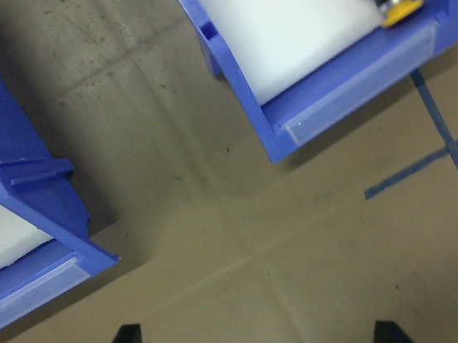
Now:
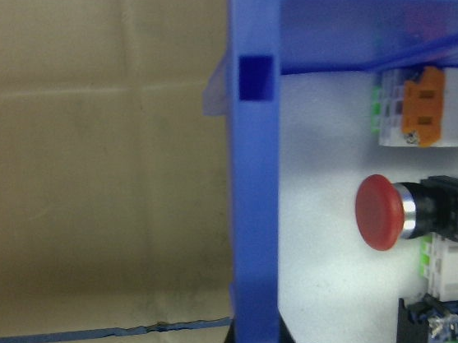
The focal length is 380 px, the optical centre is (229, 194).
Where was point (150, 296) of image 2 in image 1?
out of view
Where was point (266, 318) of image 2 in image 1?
moved
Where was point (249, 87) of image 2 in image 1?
moved
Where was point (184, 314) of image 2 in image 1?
out of view
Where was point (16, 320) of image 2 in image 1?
out of view
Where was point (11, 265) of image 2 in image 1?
out of view
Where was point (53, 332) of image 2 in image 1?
out of view
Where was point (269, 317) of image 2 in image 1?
moved
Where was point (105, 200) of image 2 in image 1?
out of view
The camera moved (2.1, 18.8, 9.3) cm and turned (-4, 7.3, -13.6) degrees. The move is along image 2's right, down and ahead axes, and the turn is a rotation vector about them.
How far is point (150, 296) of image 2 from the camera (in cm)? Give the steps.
Same point in image 1: out of view, so can't triangulate
Depth ≈ 35.5 cm
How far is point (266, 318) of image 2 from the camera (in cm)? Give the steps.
Same point in image 1: it moved, so can't triangulate
Depth ≈ 10.8 cm
